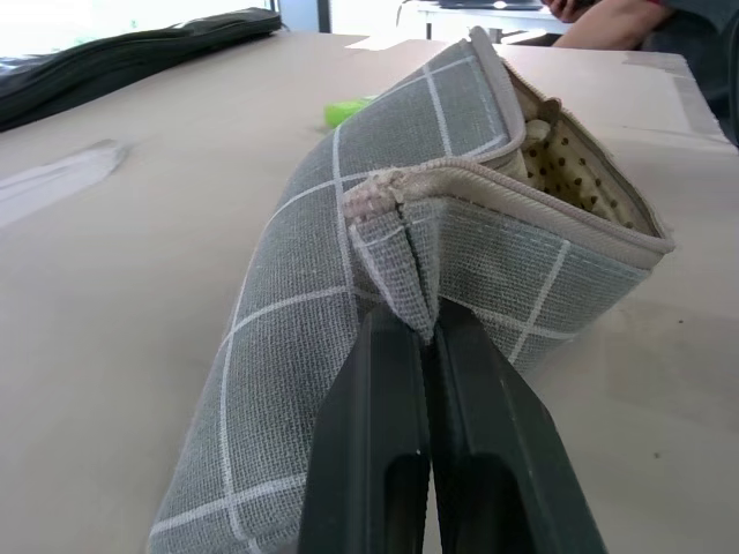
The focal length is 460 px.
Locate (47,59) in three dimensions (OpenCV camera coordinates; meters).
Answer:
(-0.284, -0.195, 0.391)

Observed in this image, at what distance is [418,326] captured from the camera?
0.249 feet

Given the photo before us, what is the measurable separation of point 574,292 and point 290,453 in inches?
2.91

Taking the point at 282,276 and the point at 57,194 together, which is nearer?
the point at 282,276

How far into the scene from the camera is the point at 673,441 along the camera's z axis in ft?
0.402

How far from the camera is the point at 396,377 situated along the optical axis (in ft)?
0.212

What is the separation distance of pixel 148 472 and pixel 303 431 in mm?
55

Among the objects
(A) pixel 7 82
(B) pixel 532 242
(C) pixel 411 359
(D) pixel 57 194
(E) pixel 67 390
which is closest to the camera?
(C) pixel 411 359

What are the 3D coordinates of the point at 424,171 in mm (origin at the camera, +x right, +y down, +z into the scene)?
(9, -18, 75)

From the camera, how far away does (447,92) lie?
0.146 metres

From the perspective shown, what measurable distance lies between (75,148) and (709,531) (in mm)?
402

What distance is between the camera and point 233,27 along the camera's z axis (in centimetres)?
61.5

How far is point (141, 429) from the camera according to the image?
0.128 m

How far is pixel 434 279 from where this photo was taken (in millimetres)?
78

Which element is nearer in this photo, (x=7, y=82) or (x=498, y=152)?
(x=498, y=152)

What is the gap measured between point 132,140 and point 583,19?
2.363 feet

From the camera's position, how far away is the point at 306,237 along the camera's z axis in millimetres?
127

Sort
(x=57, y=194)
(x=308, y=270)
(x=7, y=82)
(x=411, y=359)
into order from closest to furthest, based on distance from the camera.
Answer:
(x=411, y=359), (x=308, y=270), (x=57, y=194), (x=7, y=82)

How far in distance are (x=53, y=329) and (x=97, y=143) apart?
0.745 ft

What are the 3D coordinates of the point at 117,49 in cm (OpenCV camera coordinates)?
(-25.7, -23.5, 45.1)

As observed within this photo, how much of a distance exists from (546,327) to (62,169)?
0.319 metres

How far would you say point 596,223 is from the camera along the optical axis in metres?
0.100

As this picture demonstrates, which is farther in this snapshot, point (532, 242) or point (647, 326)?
point (647, 326)
